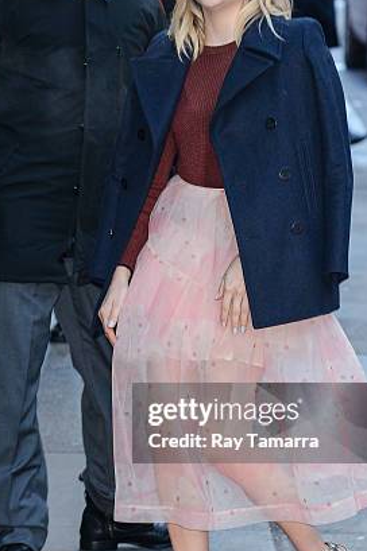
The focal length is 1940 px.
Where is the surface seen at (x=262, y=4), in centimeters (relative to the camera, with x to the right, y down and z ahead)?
(20, -67, 481)

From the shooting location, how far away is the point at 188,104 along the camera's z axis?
4.86 meters

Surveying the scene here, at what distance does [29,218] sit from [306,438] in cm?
120

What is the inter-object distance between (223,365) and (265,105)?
0.65 meters

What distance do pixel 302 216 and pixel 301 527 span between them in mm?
784

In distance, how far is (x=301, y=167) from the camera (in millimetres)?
4761

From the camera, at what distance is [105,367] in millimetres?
5828

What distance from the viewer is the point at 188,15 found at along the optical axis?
490cm

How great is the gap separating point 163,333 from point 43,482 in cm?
114

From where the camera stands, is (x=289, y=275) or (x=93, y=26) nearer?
(x=289, y=275)

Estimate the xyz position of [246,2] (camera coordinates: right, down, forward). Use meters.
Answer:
(0.16, -0.69, 4.85)

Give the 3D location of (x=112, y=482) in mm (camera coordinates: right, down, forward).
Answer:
(-216, 633, 5908)

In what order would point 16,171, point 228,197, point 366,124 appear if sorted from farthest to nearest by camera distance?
point 366,124
point 16,171
point 228,197

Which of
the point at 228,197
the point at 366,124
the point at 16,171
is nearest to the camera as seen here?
the point at 228,197

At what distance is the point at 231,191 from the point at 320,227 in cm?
25

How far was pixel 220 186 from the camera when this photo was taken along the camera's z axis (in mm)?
4829

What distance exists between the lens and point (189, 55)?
4894 mm

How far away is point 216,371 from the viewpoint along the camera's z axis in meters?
4.83

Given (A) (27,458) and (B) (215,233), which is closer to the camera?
(B) (215,233)

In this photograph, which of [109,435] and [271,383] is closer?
[271,383]

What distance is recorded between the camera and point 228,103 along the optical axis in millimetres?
4775

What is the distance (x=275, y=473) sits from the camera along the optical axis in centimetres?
482

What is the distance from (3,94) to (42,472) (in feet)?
3.70
